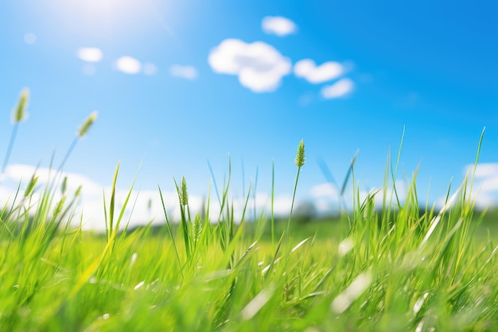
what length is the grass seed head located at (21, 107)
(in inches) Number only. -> 1.7
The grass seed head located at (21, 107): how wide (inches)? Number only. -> 0.4
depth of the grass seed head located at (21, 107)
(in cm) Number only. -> 82.4
